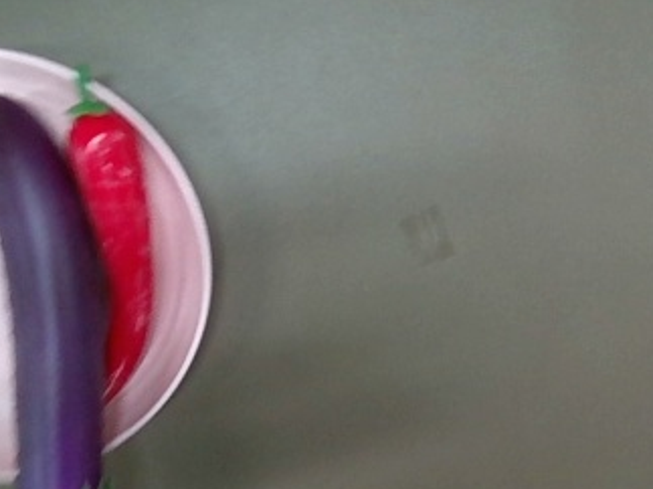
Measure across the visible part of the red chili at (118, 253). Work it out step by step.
True size ≈ 12.8 cm
Edges: (96, 97), (135, 367)
Size in the image = sqrt((135 - 96)^2 + (367 - 97)^2) = 273 px
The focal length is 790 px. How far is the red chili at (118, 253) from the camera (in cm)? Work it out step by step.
Distance from the camera = focal length * true size / size in the image = 790 * 12.8 / 273 = 37.0 cm
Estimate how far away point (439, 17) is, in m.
0.395
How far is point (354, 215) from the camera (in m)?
0.405
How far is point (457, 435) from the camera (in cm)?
43.7
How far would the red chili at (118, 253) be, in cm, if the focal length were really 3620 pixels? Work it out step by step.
Distance from the camera = focal length * true size / size in the image = 3620 * 12.8 / 273 = 169.7 cm
